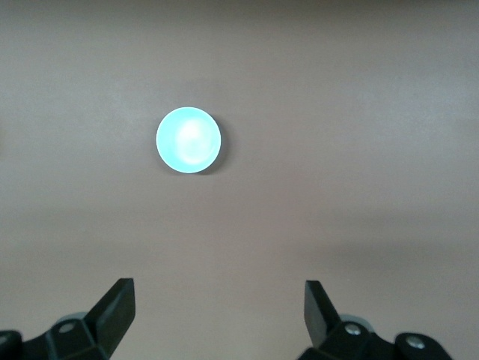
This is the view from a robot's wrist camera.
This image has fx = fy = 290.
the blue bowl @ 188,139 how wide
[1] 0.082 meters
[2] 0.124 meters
2
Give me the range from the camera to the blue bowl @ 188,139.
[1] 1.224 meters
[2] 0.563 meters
2
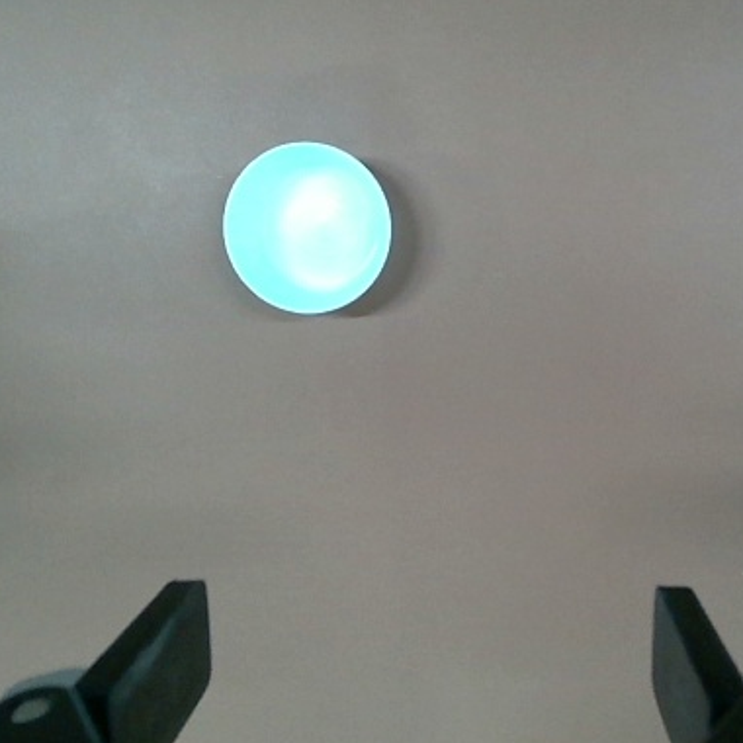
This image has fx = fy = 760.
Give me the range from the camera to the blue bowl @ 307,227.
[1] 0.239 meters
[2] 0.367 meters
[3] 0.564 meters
3
